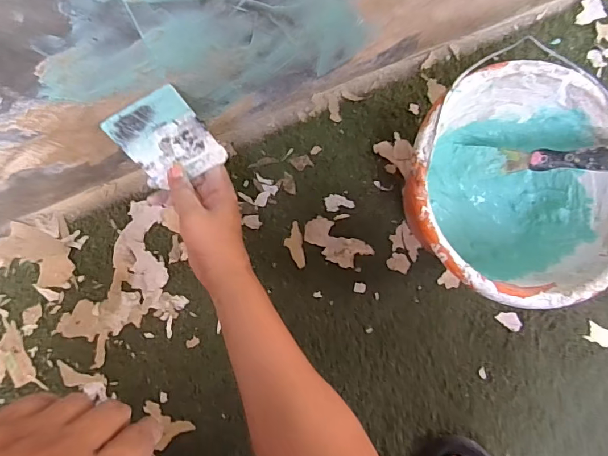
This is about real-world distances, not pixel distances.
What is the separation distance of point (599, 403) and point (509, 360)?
13.0cm

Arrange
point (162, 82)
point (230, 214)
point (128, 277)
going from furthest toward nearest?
point (128, 277), point (230, 214), point (162, 82)

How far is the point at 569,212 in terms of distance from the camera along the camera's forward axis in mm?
546

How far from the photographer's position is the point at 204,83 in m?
0.421

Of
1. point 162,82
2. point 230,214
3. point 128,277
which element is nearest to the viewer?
point 162,82

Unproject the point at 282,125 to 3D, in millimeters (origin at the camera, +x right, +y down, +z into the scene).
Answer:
(-30, -136, 593)

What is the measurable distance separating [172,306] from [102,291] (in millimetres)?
91

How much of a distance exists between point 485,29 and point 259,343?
1.757 feet

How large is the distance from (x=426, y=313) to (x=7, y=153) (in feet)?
1.647

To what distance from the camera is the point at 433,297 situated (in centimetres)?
59.4

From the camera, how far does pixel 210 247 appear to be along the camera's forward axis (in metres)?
0.425

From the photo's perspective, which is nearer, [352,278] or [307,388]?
[307,388]

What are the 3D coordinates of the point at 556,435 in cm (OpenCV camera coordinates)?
(32.3, 26.6, 60.1)

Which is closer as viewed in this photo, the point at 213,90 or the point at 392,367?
the point at 213,90

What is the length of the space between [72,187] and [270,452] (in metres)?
0.376

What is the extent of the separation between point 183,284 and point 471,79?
0.404 meters

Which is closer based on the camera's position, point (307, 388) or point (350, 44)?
point (307, 388)

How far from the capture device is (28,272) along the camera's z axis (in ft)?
1.763

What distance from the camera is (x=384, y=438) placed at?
1.890ft

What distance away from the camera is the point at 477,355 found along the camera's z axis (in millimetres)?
602

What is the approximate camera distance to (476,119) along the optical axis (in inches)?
21.77

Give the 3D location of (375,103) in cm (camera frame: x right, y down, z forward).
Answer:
(9.3, -16.5, 59.3)

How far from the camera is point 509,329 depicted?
60.3 centimetres
